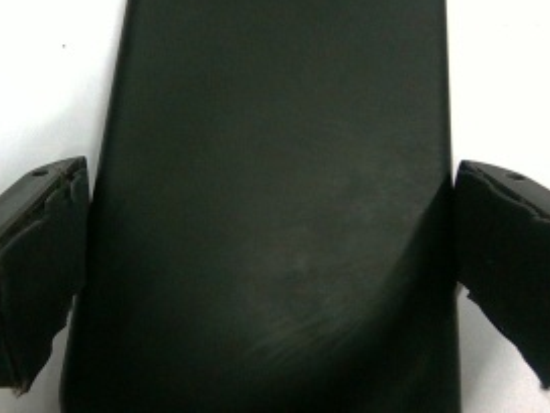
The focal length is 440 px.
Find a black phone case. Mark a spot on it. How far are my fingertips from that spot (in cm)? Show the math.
Where the fingertips would meet: at (266, 199), depth ≈ 11.4 cm
Black phone case: at (265, 304), depth ≈ 8.1 cm
Ahead = object depth - fingertip depth = 8.1 - 11.4 = -3.3 cm
Right of the fingertips ≈ -0.3 cm
Down from the fingertips ≈ 1.7 cm
Distance = sqrt(ahead^2 + right^2 + down^2) = sqrt((-3.3)^2 + (-0.3)^2 + 1.7^2) = 3.7 cm
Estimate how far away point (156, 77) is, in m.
0.092
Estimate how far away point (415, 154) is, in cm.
8.8
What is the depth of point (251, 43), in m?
0.093
